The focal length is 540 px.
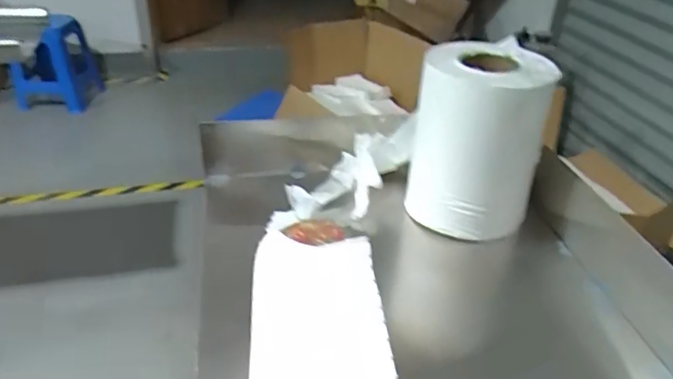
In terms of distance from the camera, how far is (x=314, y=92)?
8.675 ft

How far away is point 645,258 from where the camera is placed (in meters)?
0.68

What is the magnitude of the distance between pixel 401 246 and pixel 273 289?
36.0 centimetres

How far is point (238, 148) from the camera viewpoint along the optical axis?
3.428ft

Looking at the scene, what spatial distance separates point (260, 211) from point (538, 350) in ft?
1.48

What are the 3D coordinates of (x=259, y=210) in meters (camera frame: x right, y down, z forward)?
(-0.120, 0.032, 0.836)

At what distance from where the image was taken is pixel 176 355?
1.88m

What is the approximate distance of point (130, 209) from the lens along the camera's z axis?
7.909 feet

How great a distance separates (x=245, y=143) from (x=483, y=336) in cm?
55.2

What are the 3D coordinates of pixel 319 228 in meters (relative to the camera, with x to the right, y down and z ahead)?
(-0.019, 0.044, 0.608)

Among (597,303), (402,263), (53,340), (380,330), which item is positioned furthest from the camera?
(53,340)

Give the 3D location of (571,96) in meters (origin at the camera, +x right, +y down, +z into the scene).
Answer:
(1.049, -0.415, 2.395)

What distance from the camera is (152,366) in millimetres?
1854

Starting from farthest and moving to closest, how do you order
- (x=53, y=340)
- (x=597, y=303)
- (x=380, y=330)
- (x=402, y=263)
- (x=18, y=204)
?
(x=18, y=204) → (x=53, y=340) → (x=402, y=263) → (x=597, y=303) → (x=380, y=330)

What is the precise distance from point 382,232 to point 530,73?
320 mm

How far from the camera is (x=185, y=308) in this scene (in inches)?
75.55

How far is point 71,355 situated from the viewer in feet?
6.01

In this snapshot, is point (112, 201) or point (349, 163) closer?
point (349, 163)

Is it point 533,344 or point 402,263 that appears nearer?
point 533,344

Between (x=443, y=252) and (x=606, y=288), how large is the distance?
21.8 centimetres

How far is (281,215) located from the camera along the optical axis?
79.6 centimetres

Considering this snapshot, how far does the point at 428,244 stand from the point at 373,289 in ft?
1.03

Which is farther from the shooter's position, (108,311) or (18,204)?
(18,204)
